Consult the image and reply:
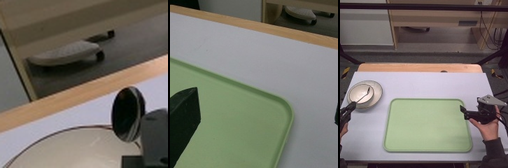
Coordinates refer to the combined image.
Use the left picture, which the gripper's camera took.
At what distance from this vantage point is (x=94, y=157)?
287 millimetres

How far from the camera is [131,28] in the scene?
228.1 cm

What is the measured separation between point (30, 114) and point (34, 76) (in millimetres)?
1489

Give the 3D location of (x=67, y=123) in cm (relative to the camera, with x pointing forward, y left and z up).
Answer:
(43.4, 2.1, -5.2)

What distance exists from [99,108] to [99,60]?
1526mm

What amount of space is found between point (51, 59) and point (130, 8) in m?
0.584

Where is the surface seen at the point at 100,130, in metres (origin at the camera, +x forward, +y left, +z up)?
(0.286, -0.015, -0.040)

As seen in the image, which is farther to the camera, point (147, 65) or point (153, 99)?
point (147, 65)

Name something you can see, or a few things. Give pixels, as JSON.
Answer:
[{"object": "dark metal spoon", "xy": [128, 113]}]

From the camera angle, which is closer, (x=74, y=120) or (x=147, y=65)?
(x=74, y=120)

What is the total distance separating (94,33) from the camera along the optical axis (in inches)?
61.38

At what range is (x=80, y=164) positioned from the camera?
0.948 ft

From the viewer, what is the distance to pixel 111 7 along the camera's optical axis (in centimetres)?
151.9

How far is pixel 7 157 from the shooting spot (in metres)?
0.408

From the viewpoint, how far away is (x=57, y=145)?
29.1 centimetres

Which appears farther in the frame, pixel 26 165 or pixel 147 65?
pixel 147 65

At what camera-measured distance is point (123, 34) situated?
220.6cm

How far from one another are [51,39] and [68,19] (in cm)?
11.3
